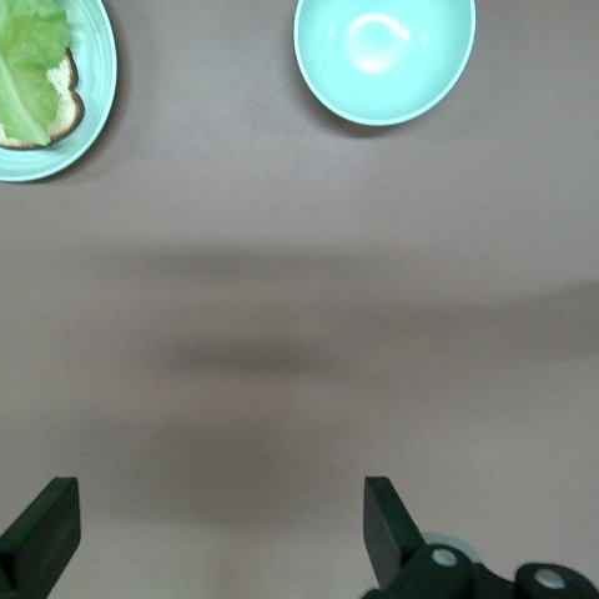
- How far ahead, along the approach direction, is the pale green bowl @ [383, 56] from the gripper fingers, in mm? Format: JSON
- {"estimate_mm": 265}
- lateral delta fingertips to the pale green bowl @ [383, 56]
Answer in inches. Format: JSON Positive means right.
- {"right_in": 4.7}
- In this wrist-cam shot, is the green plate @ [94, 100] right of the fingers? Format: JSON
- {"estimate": false}
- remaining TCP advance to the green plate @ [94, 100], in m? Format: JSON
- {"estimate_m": 0.279}
